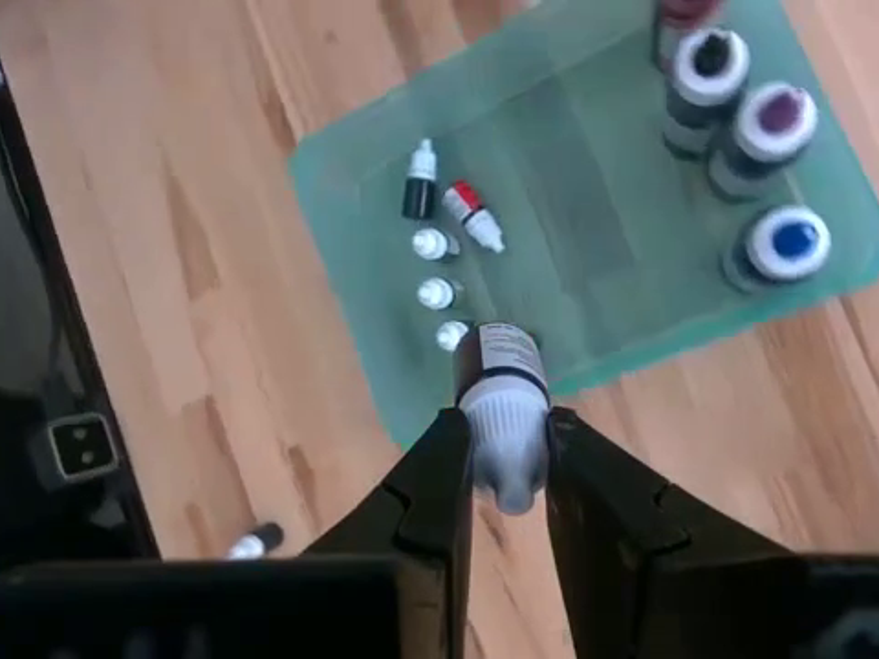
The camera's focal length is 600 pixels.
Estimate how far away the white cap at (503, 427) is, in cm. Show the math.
Actual size ≈ 2.3 cm
Edges: (503, 376), (503, 513)
Size in pixels = 513 - 376 = 137 px
Depth = focal length * actual size / size in pixels = 600 * 2.3 / 137 = 10.1 cm
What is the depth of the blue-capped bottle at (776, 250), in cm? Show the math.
Actual size ≈ 2.9 cm
Edges: (760, 218), (792, 282)
Size in pixels = sqrt((792 - 760)^2 + (282 - 218)^2) = 72 px
Depth = focal length * actual size / size in pixels = 600 * 2.9 / 72 = 24.2 cm
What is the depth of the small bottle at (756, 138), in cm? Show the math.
Actual size ≈ 2.8 cm
Edges: (734, 123), (790, 162)
Size in pixels = sqrt((790 - 734)^2 + (162 - 123)^2) = 68 px
Depth = focal length * actual size / size in pixels = 600 * 2.8 / 68 = 24.7 cm
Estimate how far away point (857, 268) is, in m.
0.31
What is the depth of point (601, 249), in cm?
35.0
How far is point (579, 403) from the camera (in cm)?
35.7
